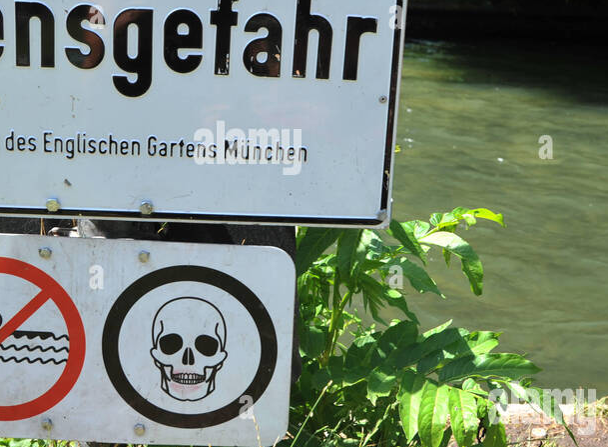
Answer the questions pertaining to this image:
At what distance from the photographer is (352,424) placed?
2.62 metres

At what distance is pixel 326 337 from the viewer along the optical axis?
104 inches

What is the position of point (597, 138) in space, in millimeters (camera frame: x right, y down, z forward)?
(3146, -916, 10717)

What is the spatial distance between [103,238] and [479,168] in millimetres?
7347

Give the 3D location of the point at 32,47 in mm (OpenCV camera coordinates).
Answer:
(-519, -336, 1839)

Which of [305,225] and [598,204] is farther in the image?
[598,204]

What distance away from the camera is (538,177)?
8.89m

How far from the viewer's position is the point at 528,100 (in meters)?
12.7

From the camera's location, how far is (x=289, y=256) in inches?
78.6

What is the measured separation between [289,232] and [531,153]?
7.88 metres

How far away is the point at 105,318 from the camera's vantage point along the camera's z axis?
2.00m

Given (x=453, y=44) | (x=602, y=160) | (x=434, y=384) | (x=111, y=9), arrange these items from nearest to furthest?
(x=111, y=9)
(x=434, y=384)
(x=602, y=160)
(x=453, y=44)

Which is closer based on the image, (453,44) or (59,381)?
(59,381)

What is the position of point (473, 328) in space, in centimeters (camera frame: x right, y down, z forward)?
(94, 58, 553)

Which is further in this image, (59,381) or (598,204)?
(598,204)

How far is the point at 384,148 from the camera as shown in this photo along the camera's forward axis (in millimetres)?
1952

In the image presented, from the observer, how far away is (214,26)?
1881 mm

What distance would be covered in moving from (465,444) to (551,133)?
916cm

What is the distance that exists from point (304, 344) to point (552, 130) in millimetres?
8944

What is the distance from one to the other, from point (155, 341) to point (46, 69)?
59 centimetres

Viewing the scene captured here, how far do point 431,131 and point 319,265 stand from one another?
787cm

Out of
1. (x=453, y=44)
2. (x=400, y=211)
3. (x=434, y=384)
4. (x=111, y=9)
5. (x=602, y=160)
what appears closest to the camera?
(x=111, y=9)

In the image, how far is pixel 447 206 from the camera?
7816mm
